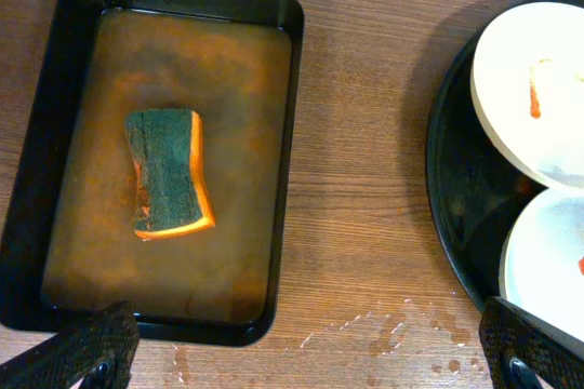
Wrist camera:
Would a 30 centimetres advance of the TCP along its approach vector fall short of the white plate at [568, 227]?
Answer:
Nope
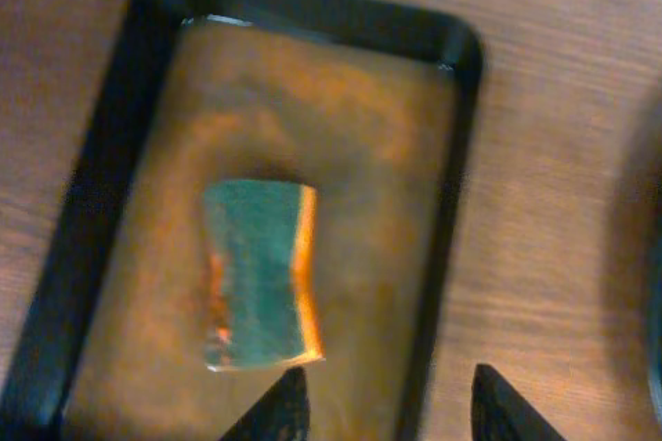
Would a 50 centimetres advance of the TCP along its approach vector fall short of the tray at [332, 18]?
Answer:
Nope
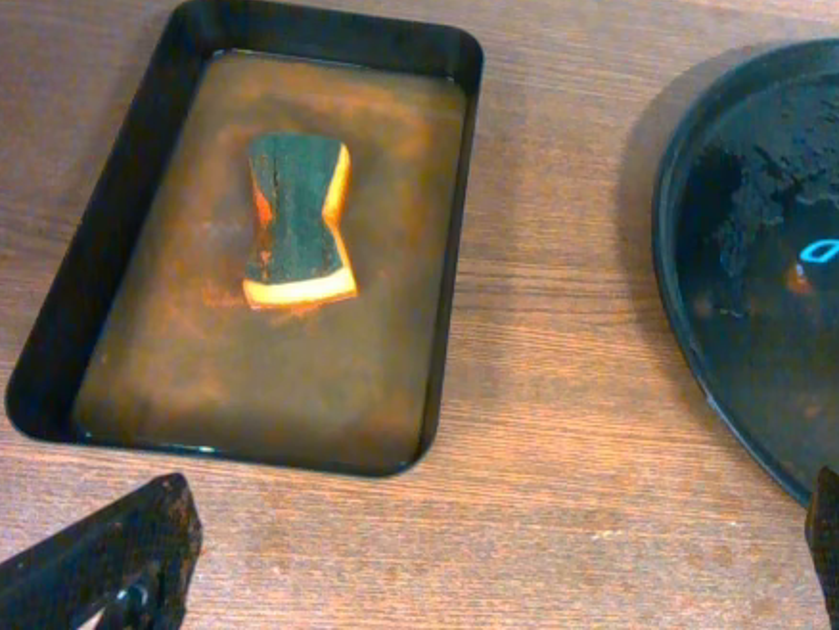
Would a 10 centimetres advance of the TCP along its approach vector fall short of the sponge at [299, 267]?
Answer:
Yep
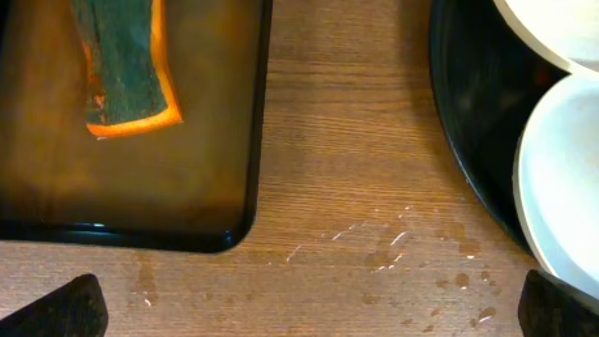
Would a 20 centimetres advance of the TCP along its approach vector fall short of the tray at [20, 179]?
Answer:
Nope
